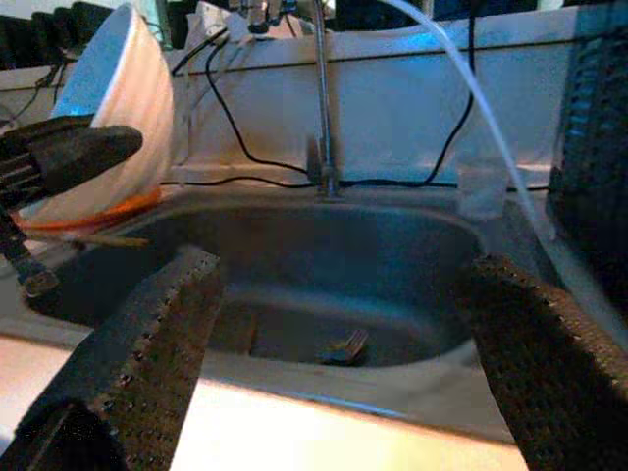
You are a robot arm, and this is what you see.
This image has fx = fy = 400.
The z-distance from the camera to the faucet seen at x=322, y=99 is 23in.
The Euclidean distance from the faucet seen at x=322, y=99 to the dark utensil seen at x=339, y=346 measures 14in.
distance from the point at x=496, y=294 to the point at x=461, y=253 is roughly 16in
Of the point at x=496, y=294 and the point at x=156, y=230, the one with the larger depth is the point at x=156, y=230.
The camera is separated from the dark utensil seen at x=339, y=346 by 21in.
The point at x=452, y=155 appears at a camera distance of 23in.
